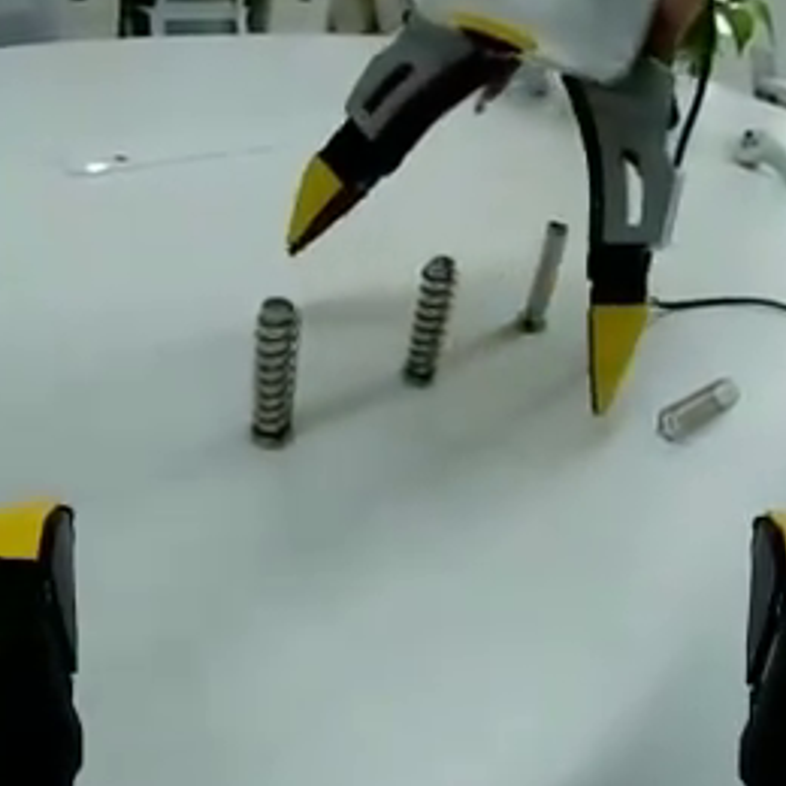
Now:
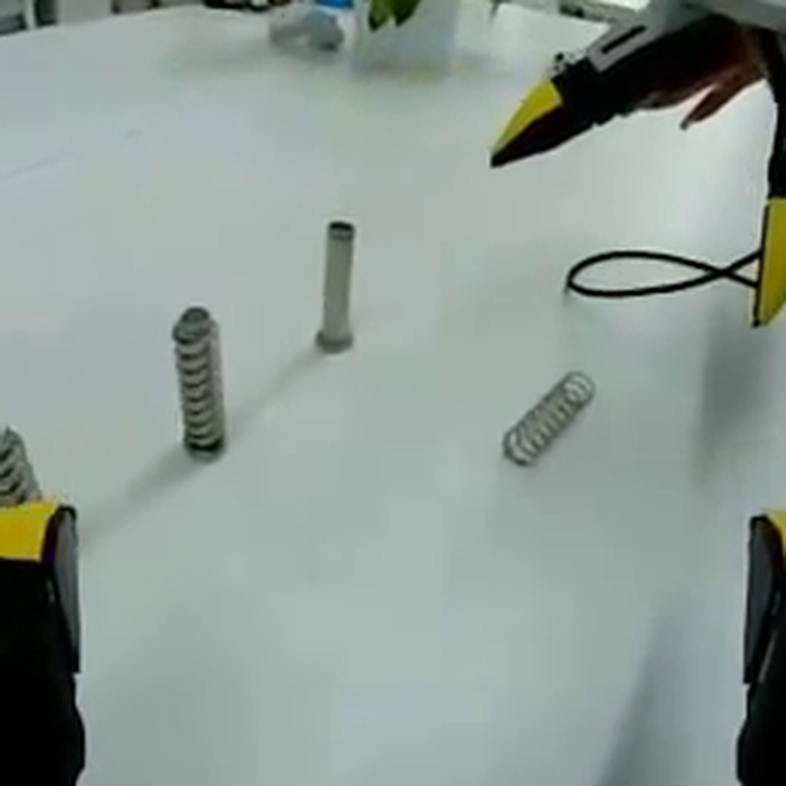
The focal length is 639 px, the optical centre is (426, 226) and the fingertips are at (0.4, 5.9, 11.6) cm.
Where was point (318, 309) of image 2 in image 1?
[525, 293]
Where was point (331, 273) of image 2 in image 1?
[543, 264]
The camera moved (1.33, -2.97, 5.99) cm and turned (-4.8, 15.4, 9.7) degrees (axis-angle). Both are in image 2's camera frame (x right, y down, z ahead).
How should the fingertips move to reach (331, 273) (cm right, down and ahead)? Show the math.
In image 1: (543, 264)
Lens distortion: small
Without the rotation = (543, 264) rotated by (4.8, -15.4, -9.7) degrees = (371, 205)
Parallax in y = 205 - 273 = -68 px
Pixels from centre = 205 - 226 = -21 px
Depth = (focal length * move down - pixels from centre * move ahead) / parallax = (639 * (-2.97) - (-21) * 5.99) / (-68) = (-1897.83 - (-125.79)) / (-68) = -1772.04 / (-68) = 26.1 cm
Right of the camera = (x - centre x) * depth / focal length = (331 - 426) * 26.1 / 639 = -3.9 cm
Down from the camera = (y - centre y) * depth / focal length = (273 - 226) * 26.1 / 639 = 1.9 cm
Offset = (right, down, depth) - fingertips = (-3.9, 1.9, 26.1) - (0.4, 5.9, 11.6) = (-4.3, -4.0, 14.5) cm
Is that point where the fingertips would close? no
